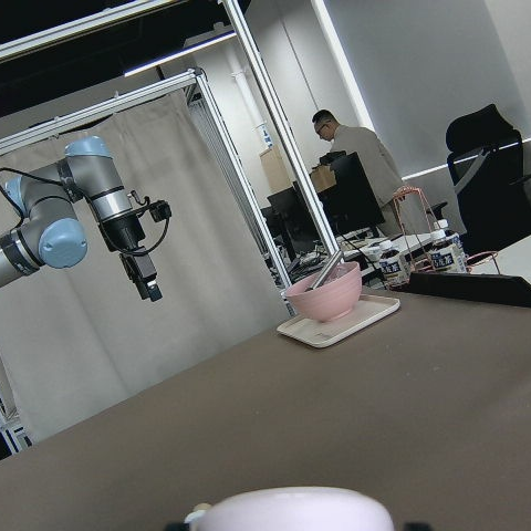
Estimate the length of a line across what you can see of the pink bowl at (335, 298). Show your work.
Actual span ≈ 16.7 cm
Edge pixels: (295, 308), (361, 282)
Apparent span = √((361 - 295)² + (308 - 282)²) = 71 px
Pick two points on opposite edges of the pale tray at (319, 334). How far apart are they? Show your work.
Actual span ≈ 26.2 cm
Edge pixels: (293, 337), (399, 302)
Apparent span = √((399 - 293)² + (337 - 302)²) = 112 px
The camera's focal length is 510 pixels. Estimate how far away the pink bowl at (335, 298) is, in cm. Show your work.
Distance = focal length · actual span / apparent span = 510 · 16.7 / 71 = 120.0 cm
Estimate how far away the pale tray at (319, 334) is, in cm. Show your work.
Distance = focal length · actual span / apparent span = 510 · 26.2 / 112 = 119.3 cm
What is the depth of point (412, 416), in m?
0.65
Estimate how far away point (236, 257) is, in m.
2.01
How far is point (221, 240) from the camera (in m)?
2.01
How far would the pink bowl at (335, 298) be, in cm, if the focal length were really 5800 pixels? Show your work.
Distance = focal length · actual span / apparent span = 5800 · 16.7 / 71 = 1364.2 cm
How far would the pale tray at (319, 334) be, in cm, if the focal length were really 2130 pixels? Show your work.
Distance = focal length · actual span / apparent span = 2130 · 26.2 / 112 = 498.3 cm
